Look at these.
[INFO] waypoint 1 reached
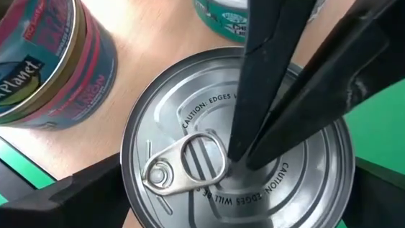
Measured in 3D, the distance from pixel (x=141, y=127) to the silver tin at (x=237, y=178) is 0.038 meters.
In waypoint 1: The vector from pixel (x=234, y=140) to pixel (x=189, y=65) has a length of 0.033 meters.
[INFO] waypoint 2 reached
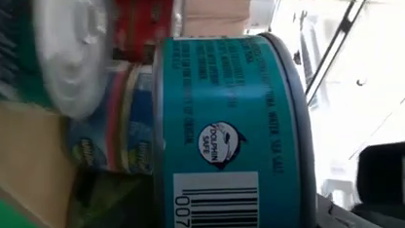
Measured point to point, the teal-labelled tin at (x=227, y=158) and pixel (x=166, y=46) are 0.034 meters apart.
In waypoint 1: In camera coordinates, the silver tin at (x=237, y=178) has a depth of 0.075 meters.
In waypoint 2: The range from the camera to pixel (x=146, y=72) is 0.215 meters.
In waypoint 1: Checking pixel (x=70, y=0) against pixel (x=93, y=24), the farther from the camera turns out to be pixel (x=93, y=24).
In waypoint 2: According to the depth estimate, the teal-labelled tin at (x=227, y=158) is 0.066 meters from the camera.
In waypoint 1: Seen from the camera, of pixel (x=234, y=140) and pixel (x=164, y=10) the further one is pixel (x=164, y=10).
